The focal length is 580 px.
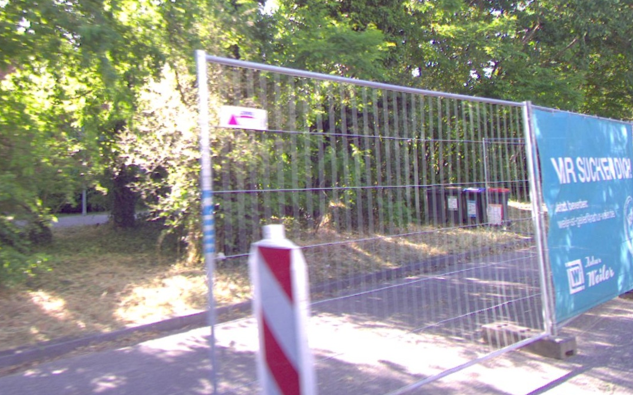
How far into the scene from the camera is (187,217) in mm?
8385

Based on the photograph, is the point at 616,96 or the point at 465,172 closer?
the point at 465,172

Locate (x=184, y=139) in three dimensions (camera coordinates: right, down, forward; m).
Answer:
(-1.81, -0.77, 7.86)

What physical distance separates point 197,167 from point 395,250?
3.71 metres

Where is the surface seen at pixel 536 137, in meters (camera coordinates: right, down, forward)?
(1.77, -0.49, 5.19)

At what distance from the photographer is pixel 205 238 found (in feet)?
27.0

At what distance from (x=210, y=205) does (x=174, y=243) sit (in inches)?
68.6

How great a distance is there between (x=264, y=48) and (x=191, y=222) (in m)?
2.61

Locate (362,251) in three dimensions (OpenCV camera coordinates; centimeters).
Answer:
(68, 81, 964)

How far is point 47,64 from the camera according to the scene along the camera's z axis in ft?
18.4

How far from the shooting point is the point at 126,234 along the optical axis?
38.0ft

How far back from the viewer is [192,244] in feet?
26.6

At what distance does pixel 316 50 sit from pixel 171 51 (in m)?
1.82

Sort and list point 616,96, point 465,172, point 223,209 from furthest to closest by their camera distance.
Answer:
point 616,96 > point 465,172 > point 223,209

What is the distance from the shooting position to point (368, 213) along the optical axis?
12854mm

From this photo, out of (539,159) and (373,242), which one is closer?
(539,159)

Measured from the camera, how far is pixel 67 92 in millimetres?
7159

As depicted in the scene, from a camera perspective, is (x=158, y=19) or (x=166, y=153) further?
(x=166, y=153)

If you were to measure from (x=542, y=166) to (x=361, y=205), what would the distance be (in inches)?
297

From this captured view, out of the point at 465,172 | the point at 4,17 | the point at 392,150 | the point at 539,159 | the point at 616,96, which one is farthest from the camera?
the point at 616,96

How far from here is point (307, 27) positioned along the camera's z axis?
353 inches

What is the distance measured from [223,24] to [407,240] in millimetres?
5148

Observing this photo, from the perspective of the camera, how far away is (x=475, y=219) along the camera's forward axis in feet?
46.8
